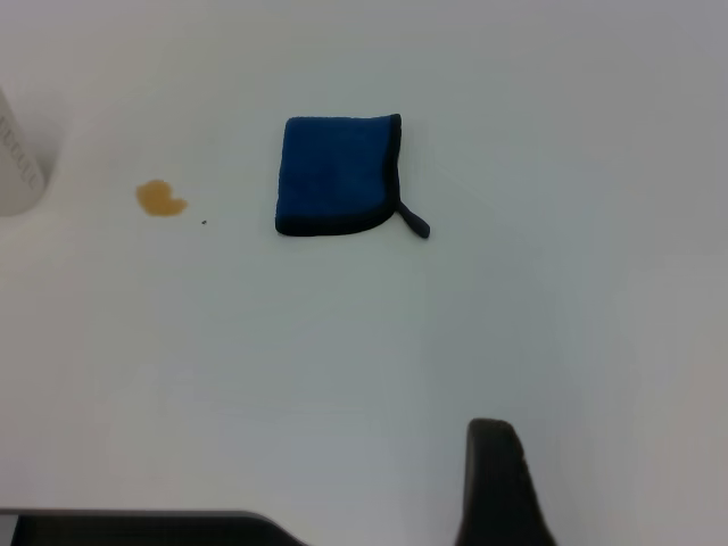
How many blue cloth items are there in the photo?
There is one blue cloth item.
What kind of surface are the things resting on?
They are on a smooth, pale, plain surface.
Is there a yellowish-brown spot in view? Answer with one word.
Yes
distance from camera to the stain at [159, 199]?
Its depth is about 61.8 cm.
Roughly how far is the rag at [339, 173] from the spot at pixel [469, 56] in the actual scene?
Just about 19.9 cm.
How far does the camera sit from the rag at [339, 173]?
The camera is 60.2 cm from the rag at [339, 173].
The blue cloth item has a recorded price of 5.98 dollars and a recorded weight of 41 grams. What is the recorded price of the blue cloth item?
5.98 dollars
